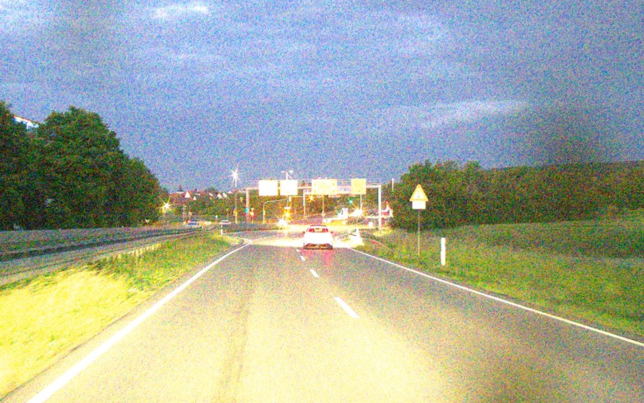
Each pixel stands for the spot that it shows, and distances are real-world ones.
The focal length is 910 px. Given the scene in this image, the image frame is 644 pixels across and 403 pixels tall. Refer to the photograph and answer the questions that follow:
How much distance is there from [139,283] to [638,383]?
14.5 metres

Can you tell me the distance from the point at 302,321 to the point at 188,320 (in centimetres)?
183

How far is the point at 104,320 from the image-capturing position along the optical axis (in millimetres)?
13762

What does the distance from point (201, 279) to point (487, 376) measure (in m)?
15.6

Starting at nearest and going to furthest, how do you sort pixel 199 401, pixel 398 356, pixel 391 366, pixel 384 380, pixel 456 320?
pixel 199 401
pixel 384 380
pixel 391 366
pixel 398 356
pixel 456 320

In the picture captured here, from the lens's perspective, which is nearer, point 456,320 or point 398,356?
point 398,356

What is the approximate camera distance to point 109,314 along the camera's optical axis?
564 inches

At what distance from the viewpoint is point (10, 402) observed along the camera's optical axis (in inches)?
298

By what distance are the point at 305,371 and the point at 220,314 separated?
617cm

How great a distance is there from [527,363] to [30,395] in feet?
17.9

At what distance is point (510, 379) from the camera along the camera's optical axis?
940 cm

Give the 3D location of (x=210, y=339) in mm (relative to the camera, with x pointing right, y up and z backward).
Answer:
(-1497, -1761, -11988)

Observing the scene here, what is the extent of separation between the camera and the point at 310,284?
23.4 meters

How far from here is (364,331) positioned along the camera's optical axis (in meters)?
13.1

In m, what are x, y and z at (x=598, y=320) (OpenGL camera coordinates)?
(4.67, -1.92, -15.50)

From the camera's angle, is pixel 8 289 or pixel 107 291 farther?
pixel 107 291

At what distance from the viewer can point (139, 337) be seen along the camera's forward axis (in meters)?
12.0

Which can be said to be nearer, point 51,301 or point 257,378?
point 257,378

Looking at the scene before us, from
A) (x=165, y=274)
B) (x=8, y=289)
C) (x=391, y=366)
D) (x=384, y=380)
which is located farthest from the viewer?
(x=165, y=274)

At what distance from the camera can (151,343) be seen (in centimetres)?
1168

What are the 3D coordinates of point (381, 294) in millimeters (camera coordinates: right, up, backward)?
(1319, -1976, -20273)

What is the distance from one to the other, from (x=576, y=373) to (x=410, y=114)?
33124 mm

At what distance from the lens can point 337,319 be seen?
48.9 ft
